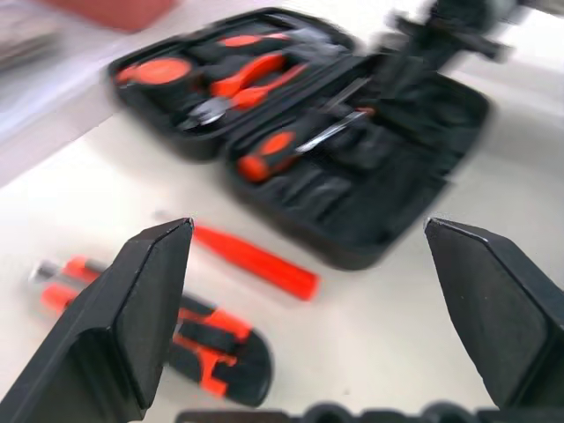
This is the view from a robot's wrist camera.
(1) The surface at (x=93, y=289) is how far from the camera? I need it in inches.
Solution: Somewhere near 2.5 inches.
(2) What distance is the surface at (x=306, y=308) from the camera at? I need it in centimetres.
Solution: Approximately 20.5 centimetres.
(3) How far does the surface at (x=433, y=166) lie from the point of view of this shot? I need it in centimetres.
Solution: Roughly 26.2 centimetres from the viewpoint.
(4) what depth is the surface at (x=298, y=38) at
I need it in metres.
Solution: Around 0.373 metres.
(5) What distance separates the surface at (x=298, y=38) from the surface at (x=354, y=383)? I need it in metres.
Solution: roughly 0.341 metres
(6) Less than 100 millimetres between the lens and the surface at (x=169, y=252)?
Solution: Yep.
